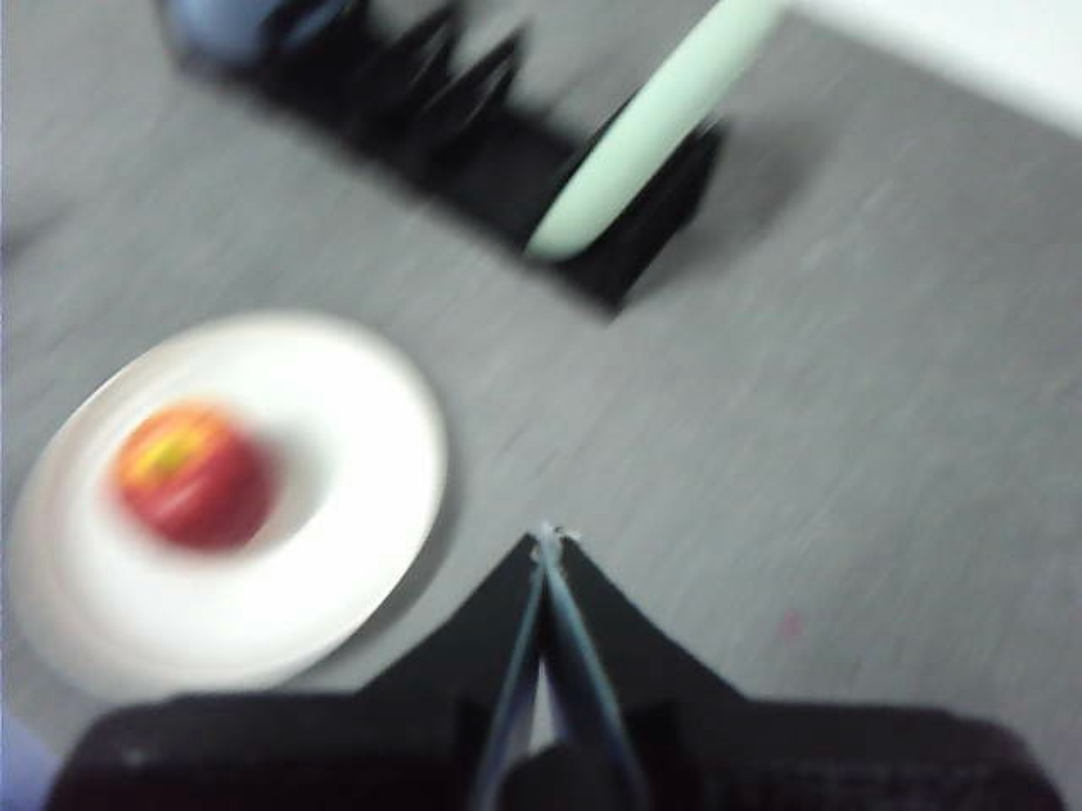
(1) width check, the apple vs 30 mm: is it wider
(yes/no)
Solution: yes
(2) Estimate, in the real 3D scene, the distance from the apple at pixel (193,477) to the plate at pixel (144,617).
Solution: 84 mm
